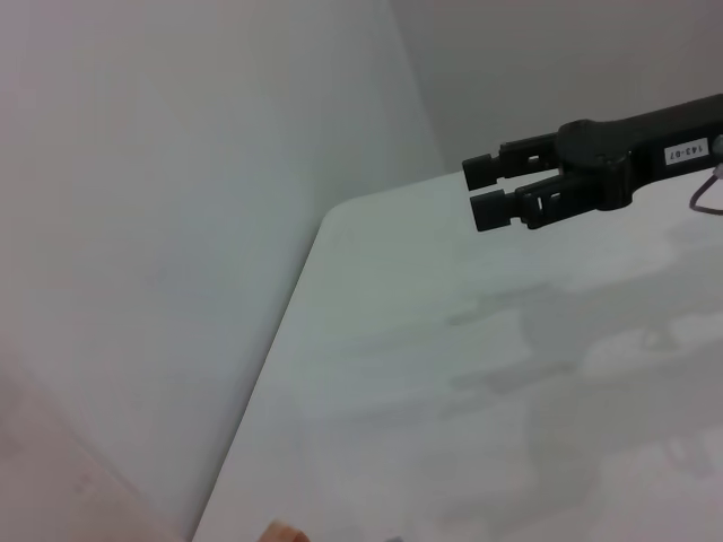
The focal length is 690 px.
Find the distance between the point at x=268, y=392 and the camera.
38 centimetres.
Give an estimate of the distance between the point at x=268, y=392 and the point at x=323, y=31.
31 centimetres.
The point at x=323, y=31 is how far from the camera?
55 centimetres.
